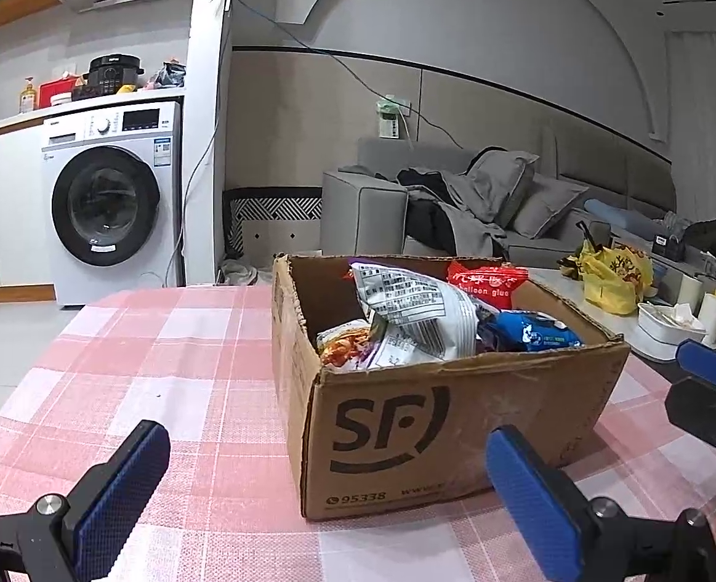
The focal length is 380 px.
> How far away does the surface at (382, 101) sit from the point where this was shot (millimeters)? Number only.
2510
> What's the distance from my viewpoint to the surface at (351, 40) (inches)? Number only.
94.2
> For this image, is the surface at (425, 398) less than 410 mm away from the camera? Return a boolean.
true
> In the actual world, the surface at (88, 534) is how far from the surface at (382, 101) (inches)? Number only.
112.3
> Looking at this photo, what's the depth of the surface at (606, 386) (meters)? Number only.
0.239
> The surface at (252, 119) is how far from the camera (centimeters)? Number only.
242.9
